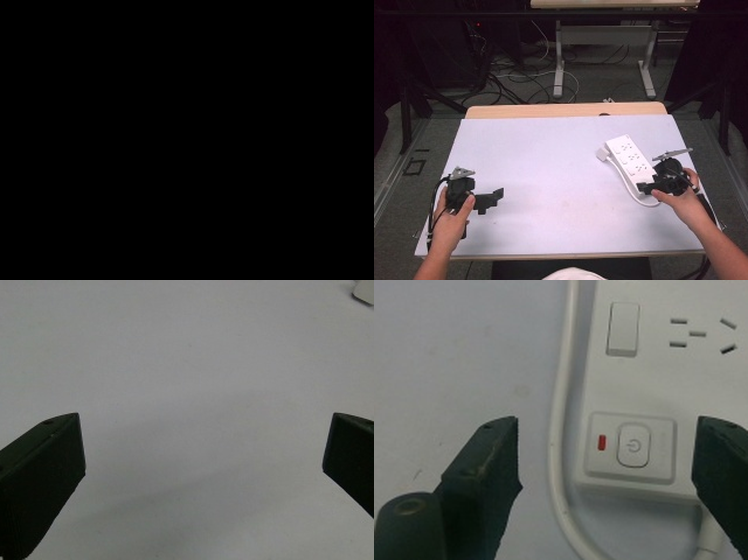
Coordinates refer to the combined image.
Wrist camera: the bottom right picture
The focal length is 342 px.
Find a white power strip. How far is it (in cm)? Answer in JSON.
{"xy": [681, 351], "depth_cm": 15.6}
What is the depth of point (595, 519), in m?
0.16
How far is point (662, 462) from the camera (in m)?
0.14
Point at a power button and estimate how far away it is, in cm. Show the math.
Position in the image: (632, 446)
Edge pixels: (631, 467), (635, 425)
Apparent size = √((635 − 631)² + (467 − 425)²) = 42 px
True size ≈ 1.8 cm
Distance from the camera = focal length × true size / apparent size = 342 × 1.8 / 42 = 14.7 cm
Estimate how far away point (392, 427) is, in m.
0.18
